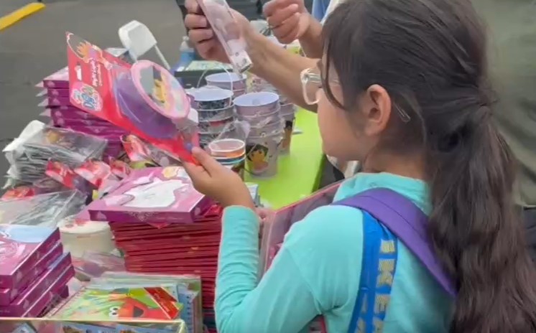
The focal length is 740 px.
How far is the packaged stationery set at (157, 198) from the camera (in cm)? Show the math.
Opposite edges: (88, 205), (210, 205)
Physical span ≈ 24.4 cm
Apparent span = 210 - 88 = 122 px
Distance from the camera = focal length × physical span / apparent span = 740 × 24.4 / 122 = 148.0 cm
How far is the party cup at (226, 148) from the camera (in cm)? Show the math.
Opposite edges: (207, 147), (245, 146)
Physical span ≈ 9.5 cm
Apparent span = √((245 - 207)² + (147 - 146)²) = 38 px
Distance from the camera = focal length × physical span / apparent span = 740 × 9.5 / 38 = 185.0 cm
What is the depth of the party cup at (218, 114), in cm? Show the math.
Opposite edges: (198, 116), (234, 111)
Physical span ≈ 9.8 cm
Apparent span = √((234 - 198)² + (116 - 111)²) = 36 px
Distance from the camera = focal length × physical span / apparent span = 740 × 9.8 / 36 = 201.4 cm
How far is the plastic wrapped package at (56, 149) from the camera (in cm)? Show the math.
Opposite edges: (6, 177), (107, 140)
Physical span ≈ 27.4 cm
Apparent span = √((107 - 6)² + (177 - 140)²) = 108 px
Distance from the camera = focal length × physical span / apparent span = 740 × 27.4 / 108 = 187.7 cm
